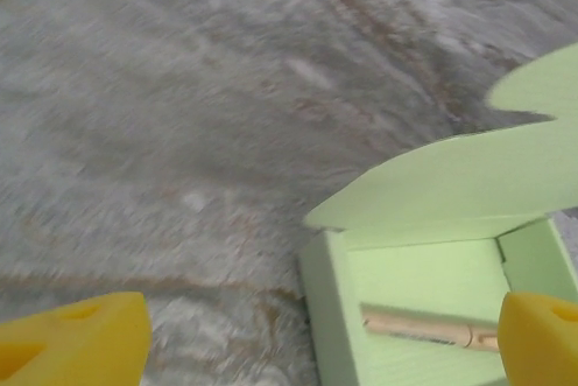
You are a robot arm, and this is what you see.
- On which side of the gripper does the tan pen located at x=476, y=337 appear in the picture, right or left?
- Right
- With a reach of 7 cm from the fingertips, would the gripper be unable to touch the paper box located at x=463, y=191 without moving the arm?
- Yes
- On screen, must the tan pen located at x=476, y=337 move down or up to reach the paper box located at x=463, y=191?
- Up
